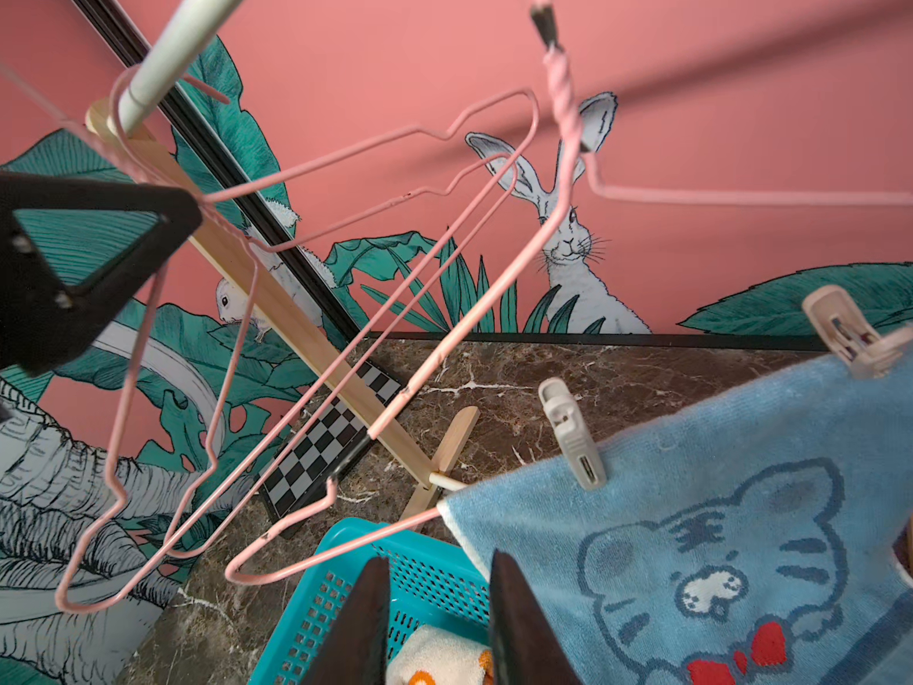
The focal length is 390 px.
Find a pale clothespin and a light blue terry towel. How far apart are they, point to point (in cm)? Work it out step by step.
Pale clothespin: at (560, 408), depth ≈ 16.9 cm
Light blue terry towel: at (711, 572), depth ≈ 23.2 cm
Offset across the image ≈ 15.0 cm
Depth offset = 23.2 − 16.9 = 6.3 cm
Total distance = √(offset across the image² + depth offset²) = √(15.0² + 6.3²) = 16.3 cm
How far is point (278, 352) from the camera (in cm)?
78.0
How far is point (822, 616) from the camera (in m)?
0.256
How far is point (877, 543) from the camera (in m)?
0.233
